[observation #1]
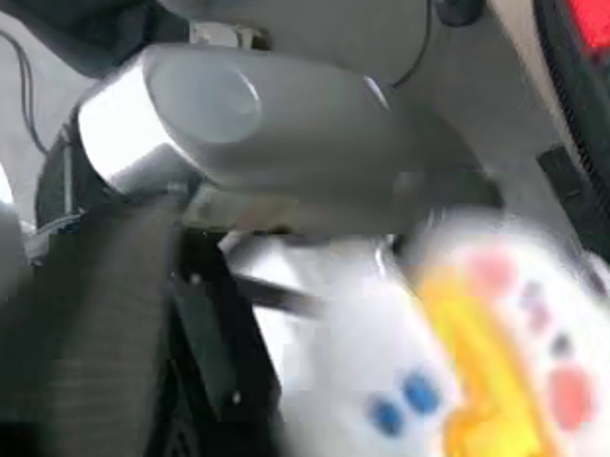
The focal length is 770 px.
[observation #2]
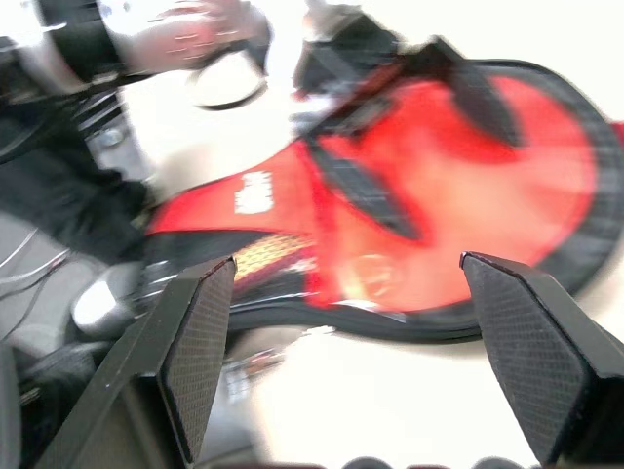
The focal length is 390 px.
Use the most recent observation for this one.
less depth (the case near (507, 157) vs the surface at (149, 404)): surface at (149, 404)
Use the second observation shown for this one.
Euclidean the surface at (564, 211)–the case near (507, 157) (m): 0.042
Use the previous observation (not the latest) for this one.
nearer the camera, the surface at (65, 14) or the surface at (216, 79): surface at (216, 79)
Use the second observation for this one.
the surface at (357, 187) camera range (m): 0.209
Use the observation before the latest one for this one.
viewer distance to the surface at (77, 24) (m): 0.892
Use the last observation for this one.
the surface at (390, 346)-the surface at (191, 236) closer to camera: surface at (390, 346)
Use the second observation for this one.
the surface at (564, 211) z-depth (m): 0.198
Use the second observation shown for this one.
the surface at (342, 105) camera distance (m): 0.217
